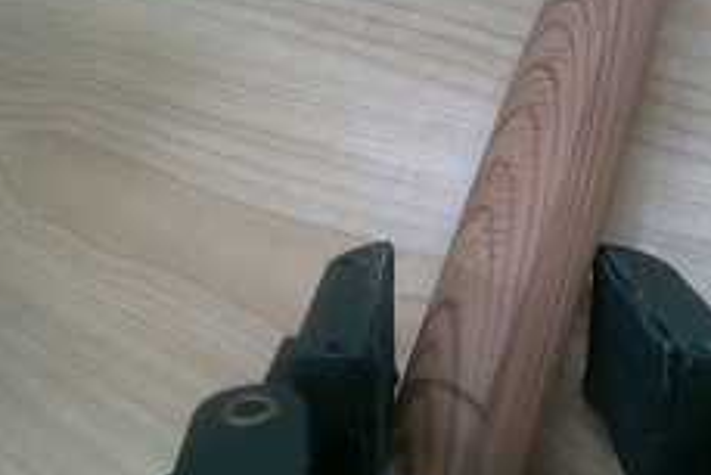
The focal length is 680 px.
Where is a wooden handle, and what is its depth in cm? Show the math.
Position in the image: (495, 333)
Opposite edges: (475, 175), (605, 218)
Span in the image = √((605 - 475)² + (218 - 175)²) = 137 px
Physical span ≈ 1.8 cm
Depth = focal length × physical span / span in the image = 680 × 1.8 / 137 = 8.9 cm
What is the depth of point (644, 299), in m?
0.080
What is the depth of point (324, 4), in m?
0.154
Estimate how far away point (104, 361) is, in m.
0.151
